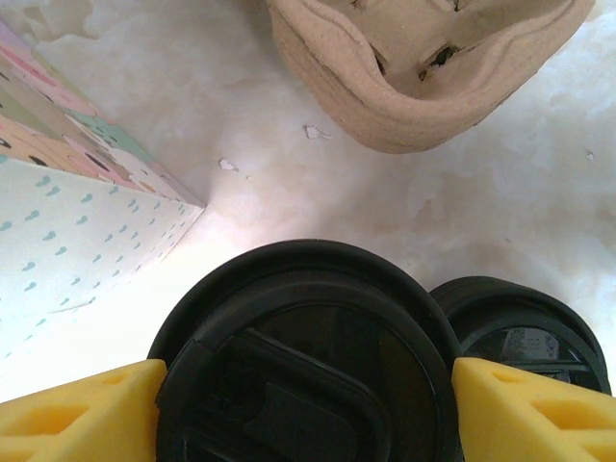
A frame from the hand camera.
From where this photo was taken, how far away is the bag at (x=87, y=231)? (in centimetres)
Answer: Roughly 12.0 cm from the viewpoint.
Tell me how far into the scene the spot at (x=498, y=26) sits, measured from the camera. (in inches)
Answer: I'd say 6.4 in.
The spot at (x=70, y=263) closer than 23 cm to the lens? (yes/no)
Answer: yes
